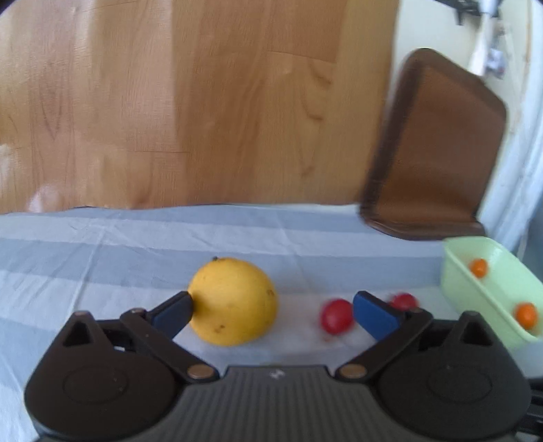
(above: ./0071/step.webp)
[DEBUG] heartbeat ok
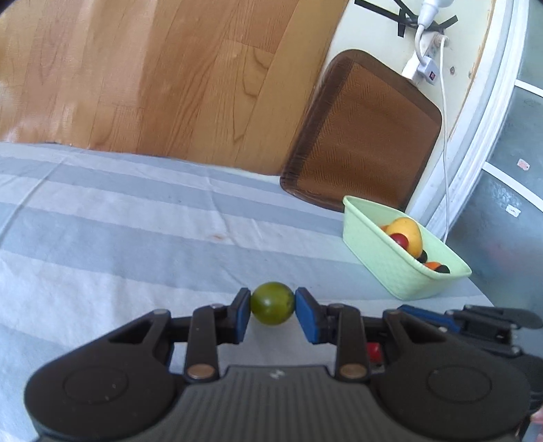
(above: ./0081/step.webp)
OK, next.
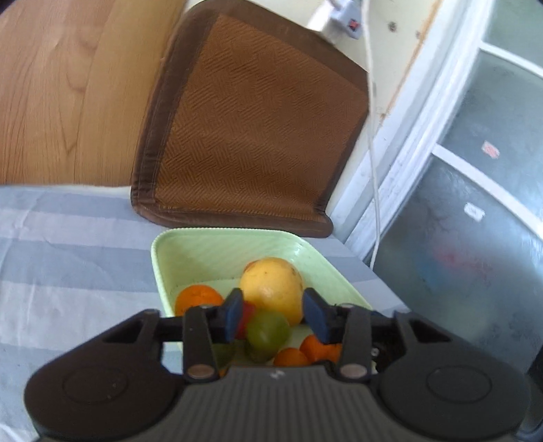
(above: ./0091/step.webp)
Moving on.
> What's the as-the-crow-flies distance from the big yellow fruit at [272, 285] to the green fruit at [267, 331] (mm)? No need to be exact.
Around 46 millimeters.
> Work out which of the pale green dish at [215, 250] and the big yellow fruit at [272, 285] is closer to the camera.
The big yellow fruit, by the look of it.
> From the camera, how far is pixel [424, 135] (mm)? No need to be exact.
I'd estimate 424 millimeters.
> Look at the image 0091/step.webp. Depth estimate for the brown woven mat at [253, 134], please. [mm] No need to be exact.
Around 371 millimeters.
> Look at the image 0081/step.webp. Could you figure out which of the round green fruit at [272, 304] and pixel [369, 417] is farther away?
The round green fruit at [272, 304] is the farther one.
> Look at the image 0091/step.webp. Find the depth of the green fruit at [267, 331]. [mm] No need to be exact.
The camera is 151 millimeters from the green fruit at [267, 331].
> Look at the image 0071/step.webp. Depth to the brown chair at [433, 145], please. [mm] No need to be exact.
It's roughly 367 millimeters from the lens.
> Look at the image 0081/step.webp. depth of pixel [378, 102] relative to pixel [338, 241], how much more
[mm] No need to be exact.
Roughly 108 millimeters farther from the camera.
